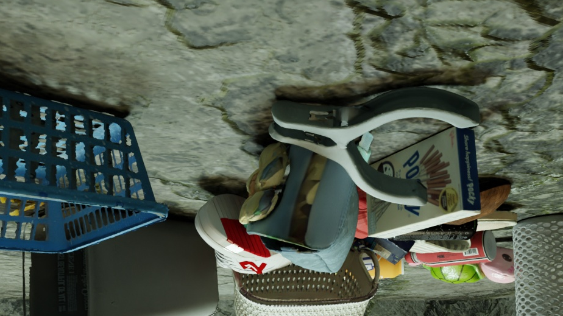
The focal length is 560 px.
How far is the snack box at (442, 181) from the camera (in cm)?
56.7
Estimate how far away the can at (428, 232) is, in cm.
81.6
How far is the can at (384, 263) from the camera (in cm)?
109.4
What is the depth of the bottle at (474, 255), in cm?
107.0
